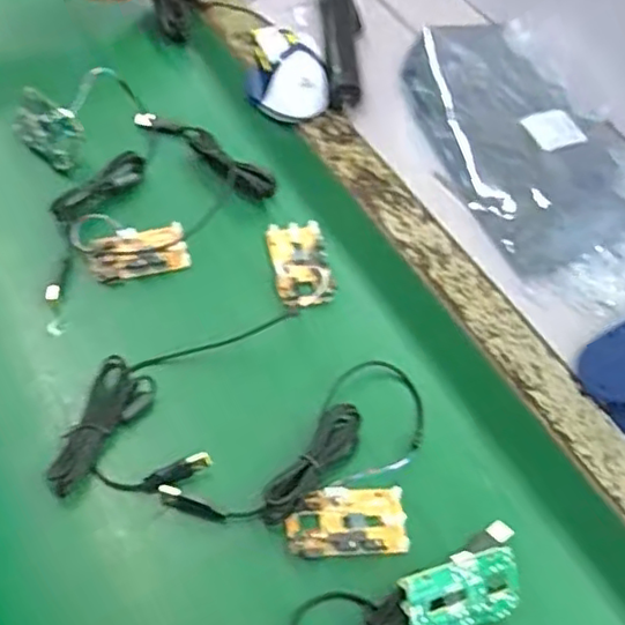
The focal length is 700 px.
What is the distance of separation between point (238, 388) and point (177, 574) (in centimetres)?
14.0

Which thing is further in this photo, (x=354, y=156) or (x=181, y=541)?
(x=354, y=156)

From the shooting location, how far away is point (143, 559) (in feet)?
1.495

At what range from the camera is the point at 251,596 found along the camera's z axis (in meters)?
0.447

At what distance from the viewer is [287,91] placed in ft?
2.299

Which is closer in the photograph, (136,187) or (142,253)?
(142,253)

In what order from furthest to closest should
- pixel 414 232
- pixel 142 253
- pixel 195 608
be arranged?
1. pixel 414 232
2. pixel 142 253
3. pixel 195 608

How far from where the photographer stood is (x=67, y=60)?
2.476 feet

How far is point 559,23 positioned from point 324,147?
46.7cm

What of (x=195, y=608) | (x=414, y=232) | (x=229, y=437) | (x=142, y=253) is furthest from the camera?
(x=414, y=232)

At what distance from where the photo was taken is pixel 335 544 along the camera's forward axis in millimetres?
457

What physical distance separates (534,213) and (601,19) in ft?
1.506

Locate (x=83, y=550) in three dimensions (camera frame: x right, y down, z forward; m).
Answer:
(-0.155, 0.161, 0.457)

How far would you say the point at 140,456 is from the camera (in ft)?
1.617

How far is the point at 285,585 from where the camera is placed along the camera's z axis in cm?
45.1

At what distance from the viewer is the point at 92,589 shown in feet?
1.477

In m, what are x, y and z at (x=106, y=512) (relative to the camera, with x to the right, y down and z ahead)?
(-0.141, 0.137, 0.464)

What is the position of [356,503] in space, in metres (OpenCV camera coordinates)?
(0.030, 0.132, 0.482)

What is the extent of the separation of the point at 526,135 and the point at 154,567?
1.680ft

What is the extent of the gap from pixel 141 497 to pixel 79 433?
0.208ft

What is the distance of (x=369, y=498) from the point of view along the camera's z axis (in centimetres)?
48.5

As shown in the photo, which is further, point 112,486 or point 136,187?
point 136,187

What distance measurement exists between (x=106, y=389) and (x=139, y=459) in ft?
0.189
